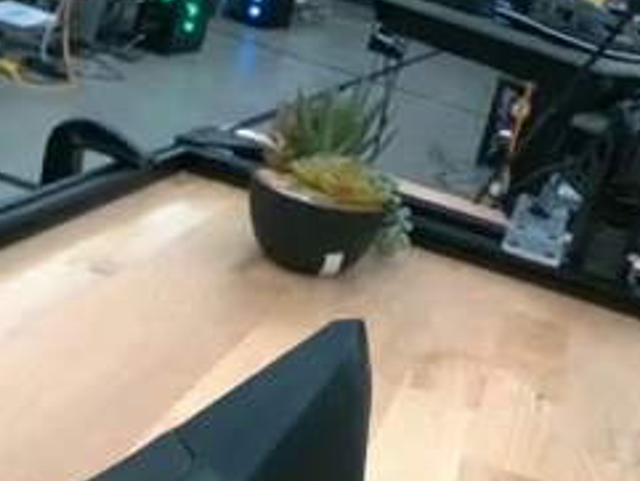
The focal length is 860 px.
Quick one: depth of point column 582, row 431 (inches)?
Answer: 19.5 inches.
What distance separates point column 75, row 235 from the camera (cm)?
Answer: 59.7 centimetres.
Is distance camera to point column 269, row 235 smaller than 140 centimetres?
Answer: Yep.
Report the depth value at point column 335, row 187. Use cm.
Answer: 59.9 centimetres.
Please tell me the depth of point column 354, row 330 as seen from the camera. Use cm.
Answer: 10.3 centimetres.
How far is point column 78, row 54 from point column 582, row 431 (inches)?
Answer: 163.6 inches.
